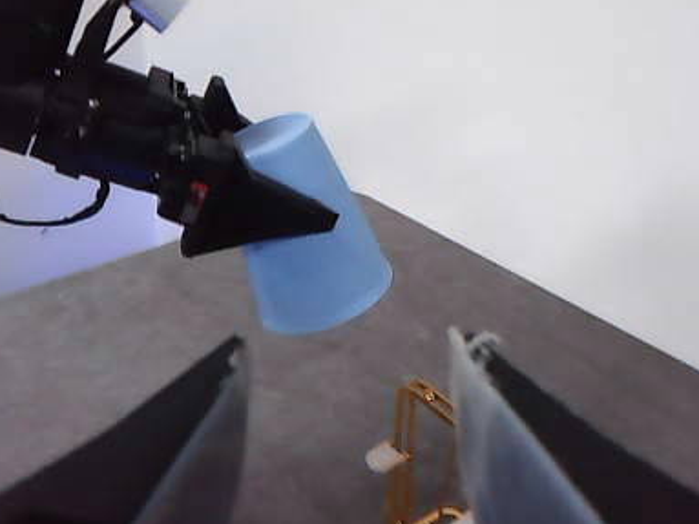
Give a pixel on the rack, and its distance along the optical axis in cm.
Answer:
(404, 493), 67.2 cm

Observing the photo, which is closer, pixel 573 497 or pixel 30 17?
pixel 573 497

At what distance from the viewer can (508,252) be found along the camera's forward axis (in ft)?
3.491

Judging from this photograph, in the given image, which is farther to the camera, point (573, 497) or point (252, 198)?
point (252, 198)

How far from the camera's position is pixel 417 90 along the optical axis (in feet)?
3.539

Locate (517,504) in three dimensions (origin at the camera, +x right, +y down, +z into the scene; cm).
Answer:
(2.0, 2.9, 10.2)

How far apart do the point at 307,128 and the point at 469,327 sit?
0.539m

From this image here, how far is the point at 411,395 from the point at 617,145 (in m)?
0.431

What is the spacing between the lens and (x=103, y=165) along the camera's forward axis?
44.0cm

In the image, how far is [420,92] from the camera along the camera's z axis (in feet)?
3.522

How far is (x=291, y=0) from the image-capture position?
1.195 m

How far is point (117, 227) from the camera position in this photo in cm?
168.1

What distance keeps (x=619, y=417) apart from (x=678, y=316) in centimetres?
15.0

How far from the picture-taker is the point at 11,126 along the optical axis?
0.420m

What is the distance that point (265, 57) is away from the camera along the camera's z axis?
4.203 feet

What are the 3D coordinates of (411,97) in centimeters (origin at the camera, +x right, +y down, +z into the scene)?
(8.4, -22.1, 109.1)

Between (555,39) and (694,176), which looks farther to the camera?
(555,39)

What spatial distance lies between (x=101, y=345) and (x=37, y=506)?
33.72 inches
